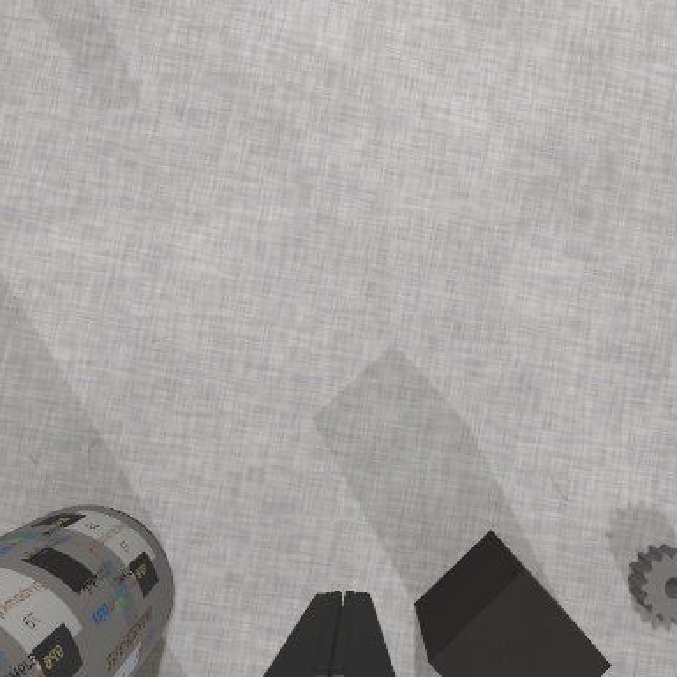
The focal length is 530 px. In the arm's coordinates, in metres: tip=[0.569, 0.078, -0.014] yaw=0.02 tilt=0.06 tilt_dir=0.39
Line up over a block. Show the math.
Block: pixel (501, 621)
Going straight down, the gripper lands at: (347, 506)
Gap right in the image ≈ 0.050 m
Gap up in the image ≈ -0.027 m
Image right, in the arm's axes = (cos(yaw), sin(yaw)) = (cos(0.02), sin(0.02)) = (1.000, 0.020)
Image up, in the arm's axes = (-sin(yaw), cos(yaw)) = (-0.020, 1.000)
Move = gap right × image right + gap up × image up = 0.050 × (1.000, 0.020) + (-0.027) × (-0.020, 1.000) = (0.051, -0.026) m
New position = tip + move = (0.569, 0.078) + (0.051, -0.026) = (0.620, 0.052) m
Length of the move = √(0.051² + (-0.026)²) = 0.057 m
Lined up before the move (within 0.02 m)? 0.057 ≥ 0.02, so no
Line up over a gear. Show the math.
Gear: pixel (676, 589)
Going straight down, the gripper lands at: (347, 506)
Gap right in the image ≈ 0.130 m
Gap up in the image ≈ -0.035 m
Image right, in the arm's axes = (cos(yaw), sin(yaw)) = (cos(0.02), sin(0.02)) = (1.000, 0.020)
Image up, in the arm's axes = (-sin(yaw), cos(yaw)) = (-0.020, 1.000)
Move = gap right × image right + gap up × image up = 0.130 × (1.000, 0.020) + (-0.035) × (-0.020, 1.000) = (0.131, -0.032) m
New position = tip + move = (0.569, 0.078) + (0.131, -0.032) = (0.700, 0.046) m
Length of the move = √(0.131² + (-0.032)²) = 0.135 m
Lined up before the move (within 0.02 m)? 0.135 ≥ 0.02, so no
